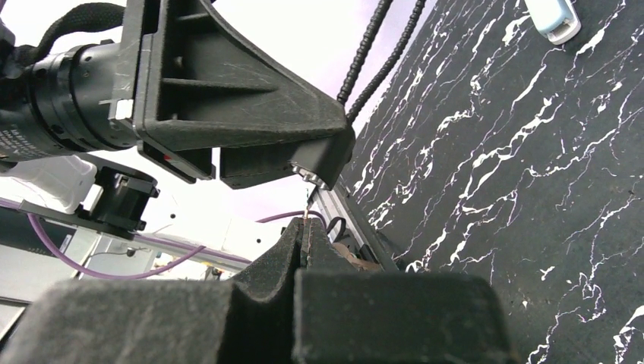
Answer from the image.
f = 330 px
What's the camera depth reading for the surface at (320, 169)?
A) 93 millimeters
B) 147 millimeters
B)
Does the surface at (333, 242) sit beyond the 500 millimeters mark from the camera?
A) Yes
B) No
A)
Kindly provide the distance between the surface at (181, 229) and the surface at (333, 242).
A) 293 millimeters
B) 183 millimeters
A)
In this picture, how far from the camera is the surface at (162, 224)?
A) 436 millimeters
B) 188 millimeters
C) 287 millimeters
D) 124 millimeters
A)
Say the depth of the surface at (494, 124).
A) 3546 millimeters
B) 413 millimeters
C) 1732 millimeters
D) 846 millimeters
B)
